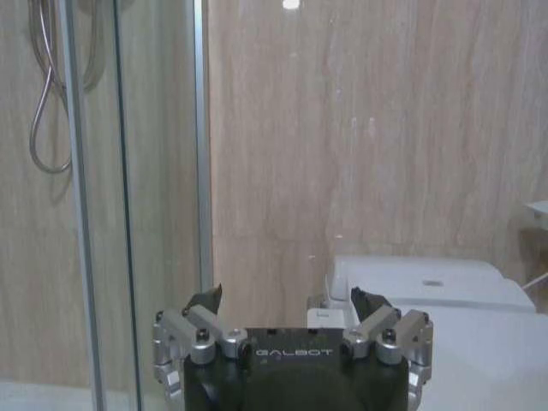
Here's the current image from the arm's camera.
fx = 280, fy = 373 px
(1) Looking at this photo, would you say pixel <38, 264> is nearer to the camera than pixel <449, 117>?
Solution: nope
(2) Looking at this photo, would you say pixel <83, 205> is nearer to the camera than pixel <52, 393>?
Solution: yep
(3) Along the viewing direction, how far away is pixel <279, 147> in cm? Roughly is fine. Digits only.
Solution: 85
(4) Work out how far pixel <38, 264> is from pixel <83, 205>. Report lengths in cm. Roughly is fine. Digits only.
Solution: 60
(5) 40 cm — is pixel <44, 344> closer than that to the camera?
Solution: nope
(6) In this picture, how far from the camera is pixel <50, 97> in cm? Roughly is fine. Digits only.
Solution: 89
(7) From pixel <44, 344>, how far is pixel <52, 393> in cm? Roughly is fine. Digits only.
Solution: 13
